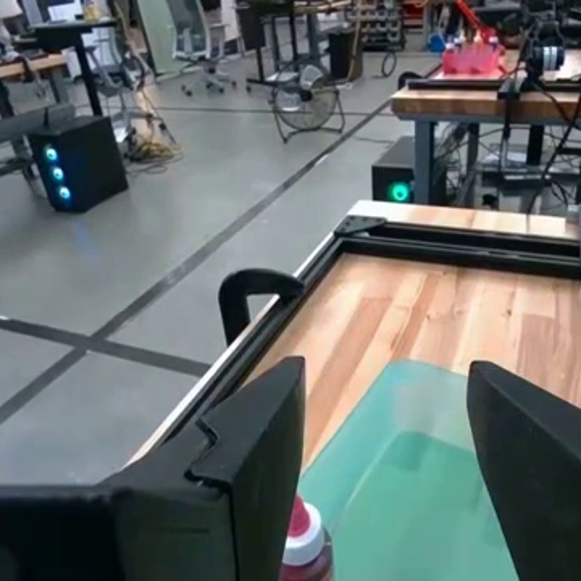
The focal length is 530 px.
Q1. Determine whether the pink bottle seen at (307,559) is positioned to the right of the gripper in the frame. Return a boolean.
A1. false

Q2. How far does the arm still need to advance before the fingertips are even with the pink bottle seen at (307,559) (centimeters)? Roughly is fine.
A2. 10 centimeters

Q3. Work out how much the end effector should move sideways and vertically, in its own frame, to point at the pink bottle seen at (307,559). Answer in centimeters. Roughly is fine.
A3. left: 3 centimeters; down: 16 centimeters

